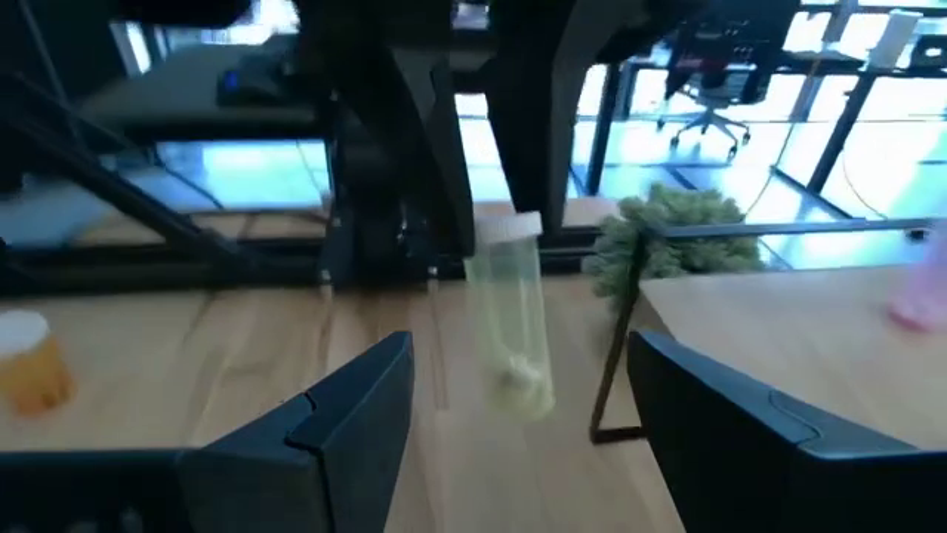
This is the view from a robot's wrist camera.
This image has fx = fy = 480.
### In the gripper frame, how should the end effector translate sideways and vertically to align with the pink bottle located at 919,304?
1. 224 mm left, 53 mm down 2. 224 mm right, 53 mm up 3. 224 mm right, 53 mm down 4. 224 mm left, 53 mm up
3

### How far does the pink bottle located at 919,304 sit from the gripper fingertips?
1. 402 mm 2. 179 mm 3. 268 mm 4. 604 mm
3

